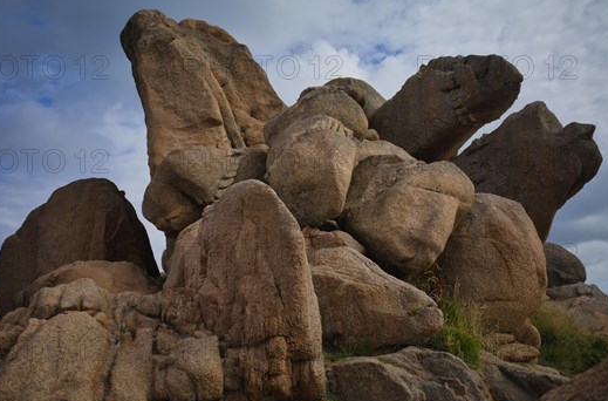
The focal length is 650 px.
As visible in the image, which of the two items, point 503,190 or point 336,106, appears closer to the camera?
point 336,106

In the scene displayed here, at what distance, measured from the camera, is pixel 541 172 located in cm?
1865

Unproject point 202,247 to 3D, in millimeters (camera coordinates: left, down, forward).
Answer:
(1404, 653, 8887)

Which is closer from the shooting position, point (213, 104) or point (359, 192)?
point (359, 192)

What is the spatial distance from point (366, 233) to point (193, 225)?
3.29 metres

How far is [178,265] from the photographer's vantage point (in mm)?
10270

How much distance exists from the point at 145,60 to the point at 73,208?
4.42 meters

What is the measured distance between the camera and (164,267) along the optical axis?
15.3m

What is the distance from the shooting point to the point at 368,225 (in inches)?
490

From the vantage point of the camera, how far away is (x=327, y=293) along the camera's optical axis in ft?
33.1

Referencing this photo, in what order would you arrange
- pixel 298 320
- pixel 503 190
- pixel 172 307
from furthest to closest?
pixel 503 190 > pixel 172 307 > pixel 298 320

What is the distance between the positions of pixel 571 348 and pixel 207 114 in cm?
1065

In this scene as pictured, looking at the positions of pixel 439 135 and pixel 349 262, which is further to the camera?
pixel 439 135

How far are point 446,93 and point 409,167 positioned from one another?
494cm

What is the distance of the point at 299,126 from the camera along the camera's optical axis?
13.3 meters

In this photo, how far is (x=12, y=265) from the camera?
17.3 meters

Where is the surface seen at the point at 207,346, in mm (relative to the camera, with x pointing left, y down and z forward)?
(1181, 1793, 7953)

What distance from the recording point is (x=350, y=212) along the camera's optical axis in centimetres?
1282

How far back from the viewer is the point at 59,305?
29.4 feet

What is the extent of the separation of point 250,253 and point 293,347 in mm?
1281

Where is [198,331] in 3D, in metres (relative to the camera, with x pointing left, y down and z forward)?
(1.37, 1.70, 8.43)

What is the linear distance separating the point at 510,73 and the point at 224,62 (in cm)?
852

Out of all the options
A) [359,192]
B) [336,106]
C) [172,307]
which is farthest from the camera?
[336,106]
